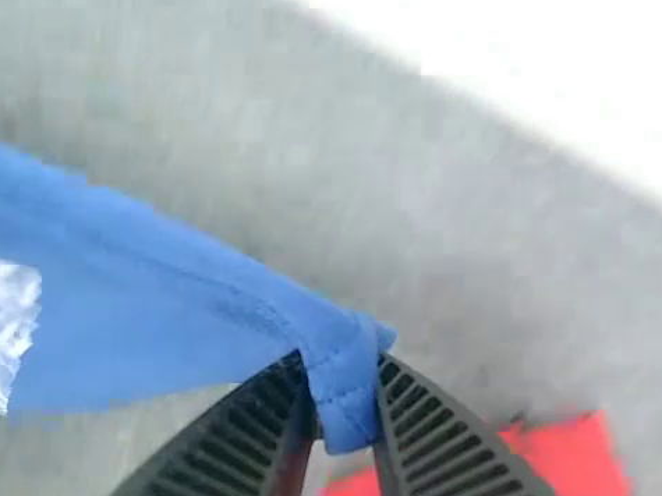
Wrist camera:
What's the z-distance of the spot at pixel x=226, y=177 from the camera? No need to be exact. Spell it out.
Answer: Forty centimetres
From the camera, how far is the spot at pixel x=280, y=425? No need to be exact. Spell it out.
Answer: Eleven centimetres
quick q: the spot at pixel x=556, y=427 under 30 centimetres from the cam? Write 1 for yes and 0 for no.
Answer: 0
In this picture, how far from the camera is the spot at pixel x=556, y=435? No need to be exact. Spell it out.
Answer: Thirty-eight centimetres
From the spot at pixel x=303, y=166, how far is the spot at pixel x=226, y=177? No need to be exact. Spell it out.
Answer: Five centimetres
